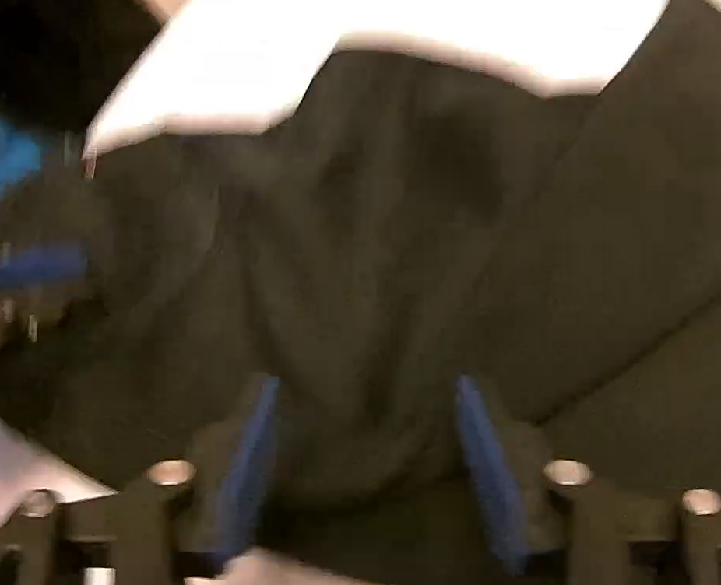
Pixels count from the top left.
Camera distance of the point at (24, 105)? [mm] Tell me briefly.

Roughly 802 mm.

depth from camera for the point at (635, 450)
[mm] Tell me briefly.

Approximately 110 mm.

What distance separates the point at (24, 105) from the point at (635, 450)? [mm] Tell me briefly.

About 1156 mm.

